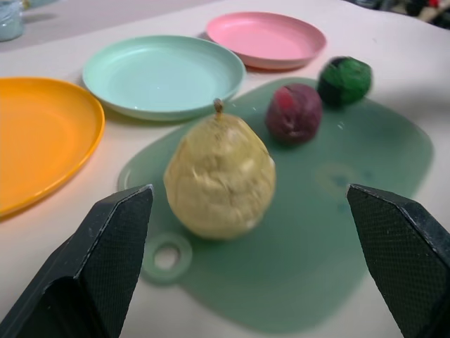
Input: If the pale yellow pear at (219,175) were pushed straight toward the red ball at (294,112), which way would it move from the camera's view, left or right?
a: left
b: right
Output: b
Input: Suppose a leash fixed at the camera lets a toy go as far as the dark green ball at (346,77) at most. Could the toy get to the pale yellow pear at (219,175)?
a: no
b: yes
Output: b
Input: If the dark green ball at (346,77) were slid straight up to the top edge of the photo, would it still be in the right half?
a: no
b: yes
Output: b
Input: Seen from the camera, does reaching the pale yellow pear at (219,175) from its left put the hand between the red ball at (294,112) and the pale yellow pear at (219,175)?
a: yes
b: no
Output: b
Input: Which of the image's two halves, right or left, should you print if you want the dark green ball at (346,77) out of the print?
a: left
b: right
Output: a
